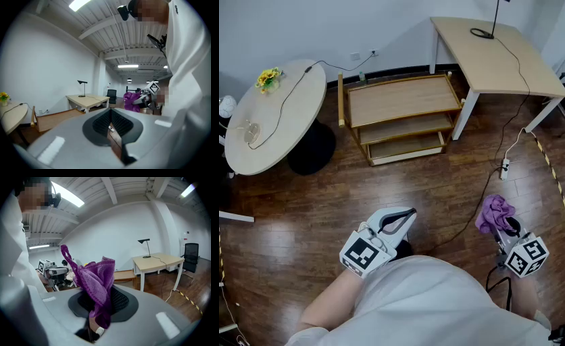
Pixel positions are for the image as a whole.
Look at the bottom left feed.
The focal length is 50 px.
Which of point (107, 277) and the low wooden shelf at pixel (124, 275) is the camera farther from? low wooden shelf at pixel (124, 275)
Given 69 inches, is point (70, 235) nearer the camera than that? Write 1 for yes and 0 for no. 0
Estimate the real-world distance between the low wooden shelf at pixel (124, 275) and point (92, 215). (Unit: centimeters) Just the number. 222.2
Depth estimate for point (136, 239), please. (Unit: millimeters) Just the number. 1307
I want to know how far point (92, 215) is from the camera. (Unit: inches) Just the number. 59.0
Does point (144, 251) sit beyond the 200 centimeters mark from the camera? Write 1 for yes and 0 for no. 0
